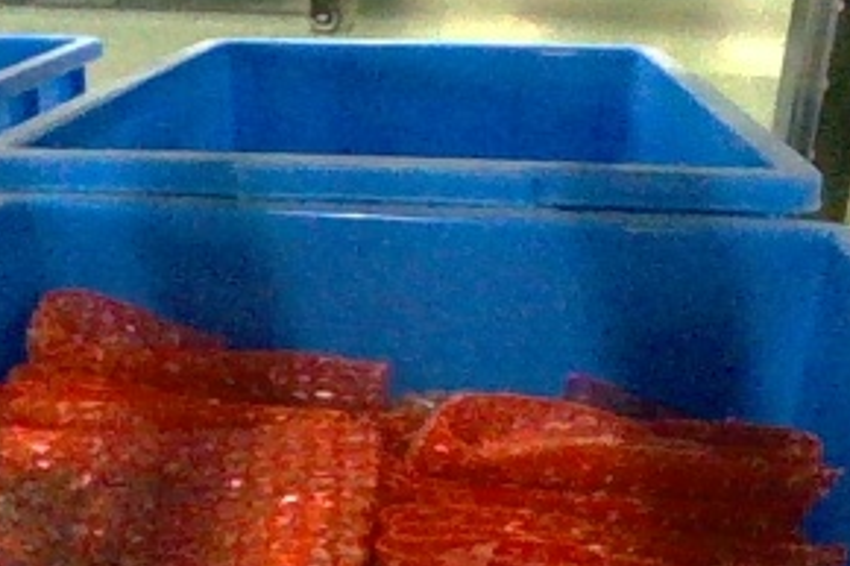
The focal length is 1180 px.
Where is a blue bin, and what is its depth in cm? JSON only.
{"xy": [227, 104], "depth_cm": 87.0}
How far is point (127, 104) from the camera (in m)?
0.67
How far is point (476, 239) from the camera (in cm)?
47.3
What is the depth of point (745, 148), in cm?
55.7
